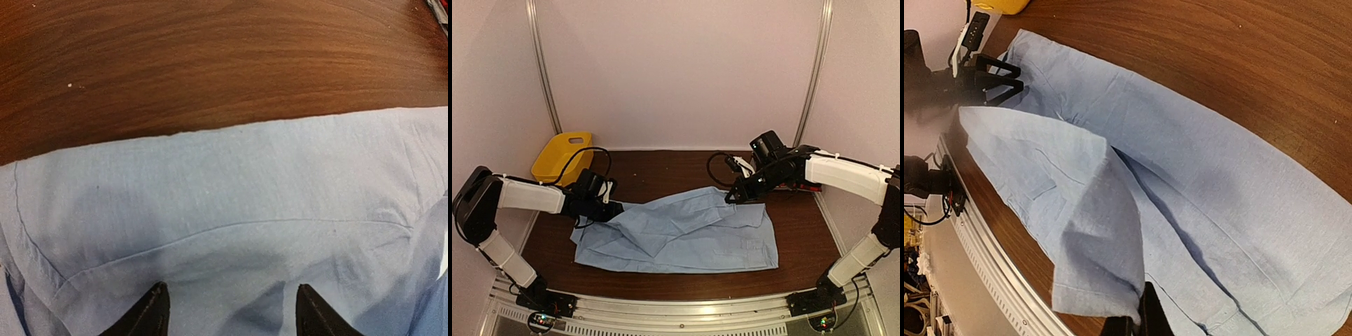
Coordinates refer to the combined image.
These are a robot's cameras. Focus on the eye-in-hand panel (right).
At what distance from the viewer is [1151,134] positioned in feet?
0.813

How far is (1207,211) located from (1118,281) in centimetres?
15.7

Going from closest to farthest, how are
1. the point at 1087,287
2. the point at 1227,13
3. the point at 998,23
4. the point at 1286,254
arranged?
1. the point at 1087,287
2. the point at 1286,254
3. the point at 1227,13
4. the point at 998,23

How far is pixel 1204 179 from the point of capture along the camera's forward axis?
22.0 centimetres

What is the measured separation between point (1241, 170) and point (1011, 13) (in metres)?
0.578

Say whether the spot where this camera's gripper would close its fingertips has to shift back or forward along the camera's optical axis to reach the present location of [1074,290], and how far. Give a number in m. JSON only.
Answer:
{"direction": "back", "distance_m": 0.020}

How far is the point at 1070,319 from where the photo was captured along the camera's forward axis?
28.7cm

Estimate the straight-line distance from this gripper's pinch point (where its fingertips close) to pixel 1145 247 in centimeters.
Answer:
14.8

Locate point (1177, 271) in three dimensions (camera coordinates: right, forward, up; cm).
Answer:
(4.6, 21.9, -10.4)

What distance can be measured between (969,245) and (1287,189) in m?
0.578

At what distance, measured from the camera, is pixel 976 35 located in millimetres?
239

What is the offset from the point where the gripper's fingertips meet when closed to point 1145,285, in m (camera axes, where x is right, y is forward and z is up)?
(0.004, -0.007, 0.008)

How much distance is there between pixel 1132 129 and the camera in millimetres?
258

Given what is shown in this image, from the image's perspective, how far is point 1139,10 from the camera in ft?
0.938

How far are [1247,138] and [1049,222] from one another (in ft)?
0.847

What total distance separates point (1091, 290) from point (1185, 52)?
26.1 centimetres

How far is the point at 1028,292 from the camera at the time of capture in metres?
0.327

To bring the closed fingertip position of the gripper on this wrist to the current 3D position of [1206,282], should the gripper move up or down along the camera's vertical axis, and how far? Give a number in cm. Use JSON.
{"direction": "down", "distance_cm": 5.8}

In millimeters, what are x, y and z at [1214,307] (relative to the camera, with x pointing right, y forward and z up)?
(82, 197, -140)

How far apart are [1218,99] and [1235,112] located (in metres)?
0.023

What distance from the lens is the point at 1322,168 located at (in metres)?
0.175

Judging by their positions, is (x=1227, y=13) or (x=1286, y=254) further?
(x=1227, y=13)

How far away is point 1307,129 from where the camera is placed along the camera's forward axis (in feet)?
0.606

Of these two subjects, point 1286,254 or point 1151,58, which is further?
point 1151,58

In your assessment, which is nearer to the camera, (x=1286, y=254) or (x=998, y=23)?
(x=1286, y=254)

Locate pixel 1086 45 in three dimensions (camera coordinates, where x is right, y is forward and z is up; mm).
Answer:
(-68, 322, 181)

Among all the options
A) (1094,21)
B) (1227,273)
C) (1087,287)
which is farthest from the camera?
(1094,21)
